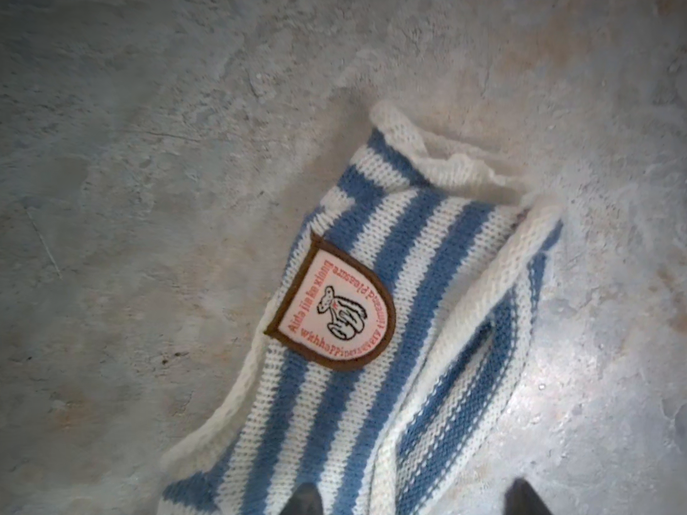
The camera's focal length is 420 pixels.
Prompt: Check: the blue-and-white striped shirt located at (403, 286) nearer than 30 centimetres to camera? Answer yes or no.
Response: Yes

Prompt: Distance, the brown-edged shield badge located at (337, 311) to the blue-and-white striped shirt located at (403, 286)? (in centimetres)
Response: 2.2

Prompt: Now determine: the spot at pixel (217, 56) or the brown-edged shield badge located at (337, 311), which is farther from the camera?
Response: spot at pixel (217, 56)

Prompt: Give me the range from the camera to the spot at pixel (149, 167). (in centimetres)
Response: 15.8

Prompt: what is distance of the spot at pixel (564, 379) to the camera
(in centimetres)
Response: 16.1

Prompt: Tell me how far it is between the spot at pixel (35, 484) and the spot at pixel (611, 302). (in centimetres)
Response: 22.3

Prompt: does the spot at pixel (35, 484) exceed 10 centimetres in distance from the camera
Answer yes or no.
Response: Yes

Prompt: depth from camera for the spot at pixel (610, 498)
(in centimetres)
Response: 16.4

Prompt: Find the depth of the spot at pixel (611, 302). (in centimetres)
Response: 16.0

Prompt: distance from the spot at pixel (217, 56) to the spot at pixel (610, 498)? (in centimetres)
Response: 22.6

